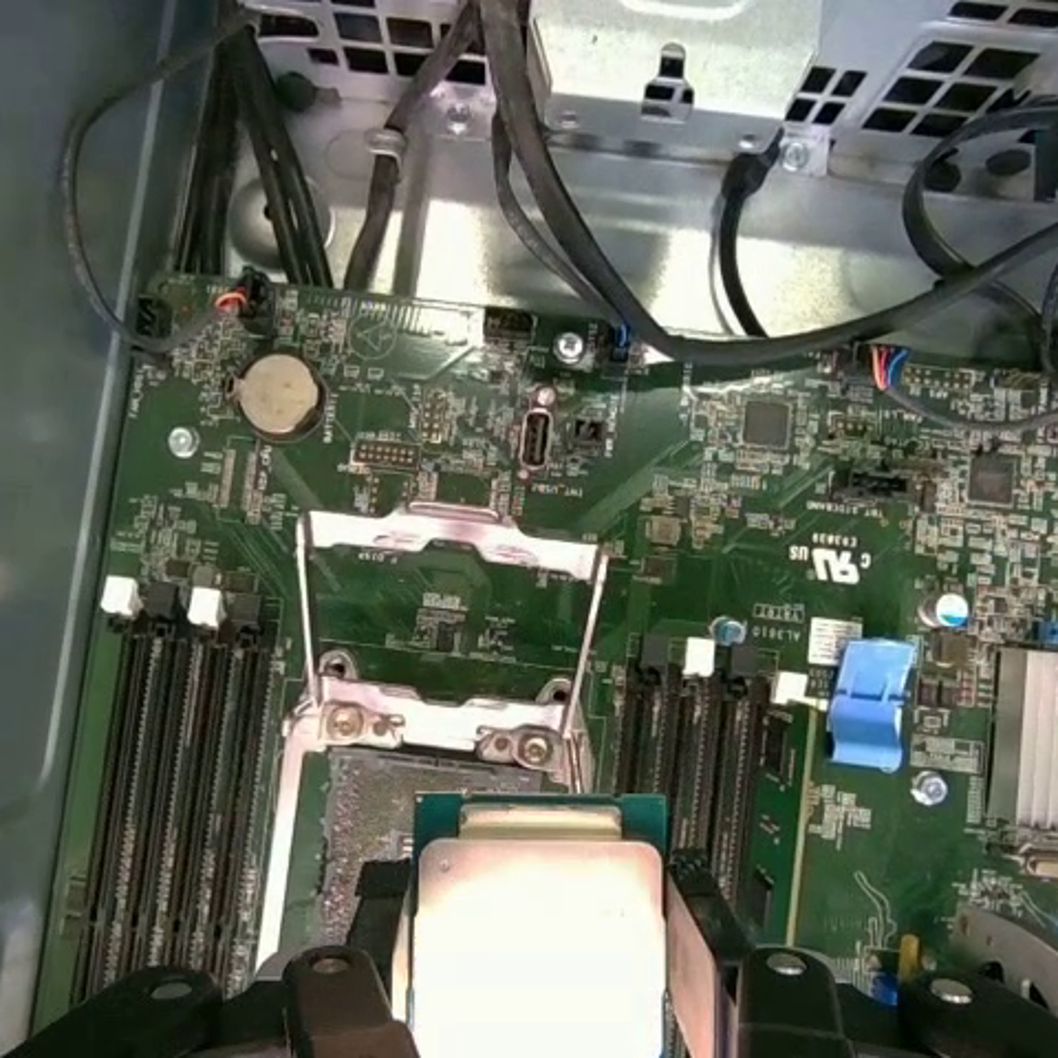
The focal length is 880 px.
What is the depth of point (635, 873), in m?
0.146
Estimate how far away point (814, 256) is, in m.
0.239
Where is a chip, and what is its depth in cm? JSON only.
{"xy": [768, 417], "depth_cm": 22.1}
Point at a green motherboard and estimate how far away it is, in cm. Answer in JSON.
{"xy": [772, 516], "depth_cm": 21.9}
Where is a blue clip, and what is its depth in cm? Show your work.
Pixel: (871, 688)
Opposite edges: (861, 765), (877, 640)
Size in pixels = √((877 - 861)² + (765 - 640)²) = 126 px
Actual size ≈ 3.0 cm
Depth = focal length · actual size / size in pixels = 880 · 3.0 / 126 = 21.0 cm
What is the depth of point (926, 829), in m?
0.213
